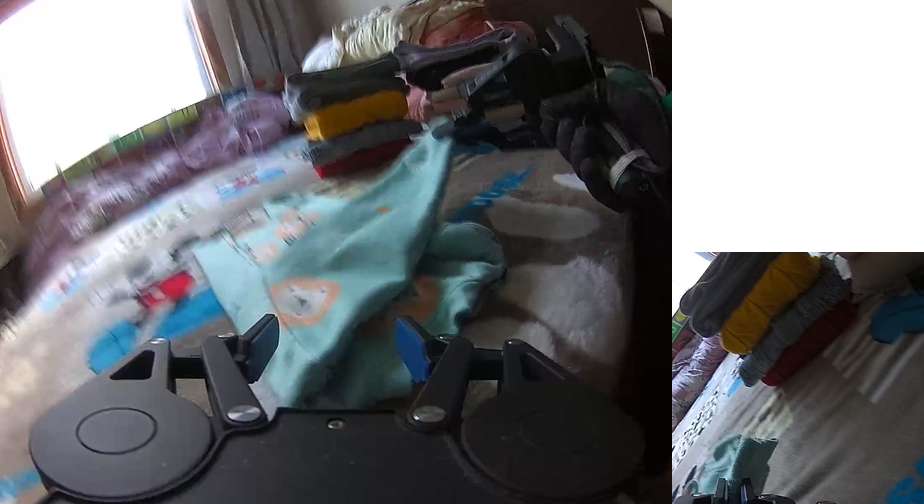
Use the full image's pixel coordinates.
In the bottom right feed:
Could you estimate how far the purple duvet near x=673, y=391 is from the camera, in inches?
55.1

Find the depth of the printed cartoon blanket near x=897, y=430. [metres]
0.178

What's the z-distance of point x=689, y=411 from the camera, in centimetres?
129.3

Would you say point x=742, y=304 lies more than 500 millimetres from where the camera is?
no

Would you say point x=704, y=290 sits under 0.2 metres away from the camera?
no

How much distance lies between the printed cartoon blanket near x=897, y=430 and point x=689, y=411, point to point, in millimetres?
1292

